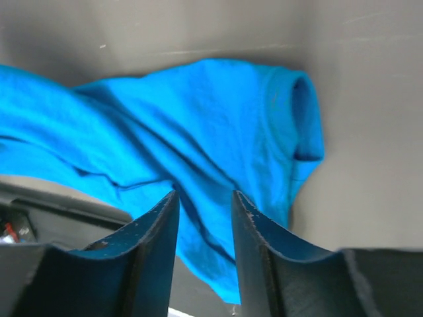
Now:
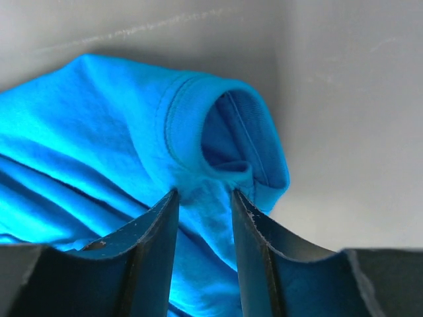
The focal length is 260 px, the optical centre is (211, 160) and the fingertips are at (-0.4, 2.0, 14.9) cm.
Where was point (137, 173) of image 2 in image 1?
[220, 138]
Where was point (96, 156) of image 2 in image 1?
[195, 123]
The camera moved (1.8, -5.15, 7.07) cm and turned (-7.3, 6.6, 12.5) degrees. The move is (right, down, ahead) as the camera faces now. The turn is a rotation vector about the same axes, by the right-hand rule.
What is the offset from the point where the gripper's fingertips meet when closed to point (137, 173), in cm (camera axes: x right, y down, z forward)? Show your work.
Same point in image 1: (220, 138)
Lens distortion: small
Corrected for the turn = (220, 138) rotated by (7.3, -6.6, -12.5) degrees = (181, 106)
Disparity in y = 106 - 173 = -67 px
Pixels from centre = 106 - 160 = -54 px
Depth = (focal length * move down - pixels from centre * move ahead) / disparity = (260 * (-5.15) - (-54) * 7.07) / (-67) = (-1339 - (-381.78)) / (-67) = -957.22 / (-67) = 14.3 cm
Right of the camera = (x - centre x) * depth / focal length = (137 - 211) * 14.3 / 260 = -4.1 cm
Down from the camera = (y - centre y) * depth / focal length = (173 - 160) * 14.3 / 260 = 0.7 cm
From the fingertips = (right, down, depth) - fingertips = (-4.1, 0.7, 14.3) - (-0.4, 2.0, 14.9) = (-3.7, -1.3, -0.6) cm
Between the fingers? maybe
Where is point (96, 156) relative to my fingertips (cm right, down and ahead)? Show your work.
Same point in image 1: (195, 123)
Lens distortion: small
Corrected for the turn = (195, 123) rotated by (7.3, -6.6, -12.5) degrees = (152, 96)
Disparity in y = 96 - 156 = -60 px
Pixels from centre = 96 - 160 = -64 px
Depth = (focal length * move down - pixels from centre * move ahead) / disparity = (260 * (-5.15) - (-64) * 7.07) / (-60) = (-1339 - (-452.48)) / (-60) = -886.52 / (-60) = 14.8 cm
Right of the camera = (x - centre x) * depth / focal length = (96 - 211) * 14.8 / 260 = -6.5 cm
Down from the camera = (y - centre y) * depth / focal length = (156 - 160) * 14.8 / 260 = -0.2 cm
From the fingertips = (right, down, depth) - fingertips = (-6.5, -0.2, 14.8) - (-0.4, 2.0, 14.9) = (-6.1, -2.2, -0.1) cm
Between the fingers? no
